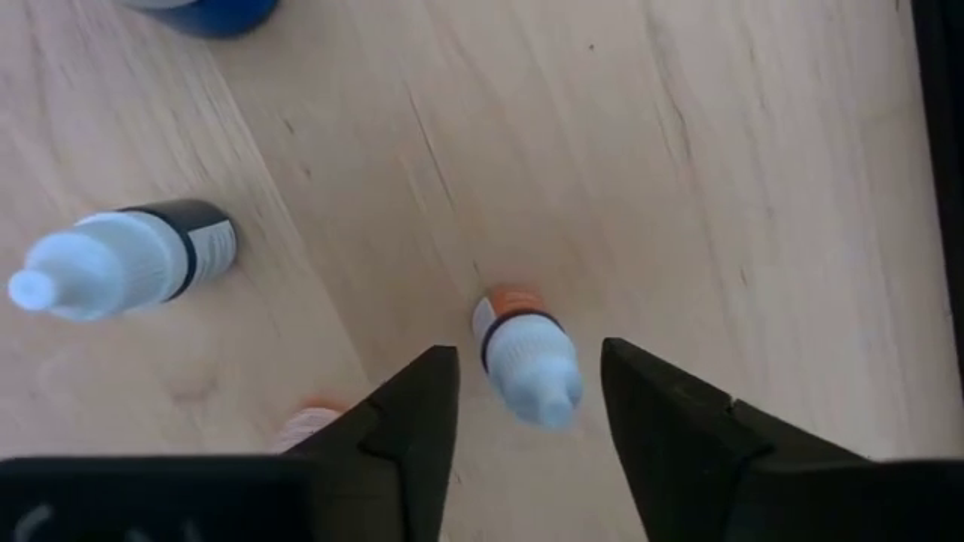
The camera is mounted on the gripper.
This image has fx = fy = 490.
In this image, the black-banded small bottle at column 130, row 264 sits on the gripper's left.
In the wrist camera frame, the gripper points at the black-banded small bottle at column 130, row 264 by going up.
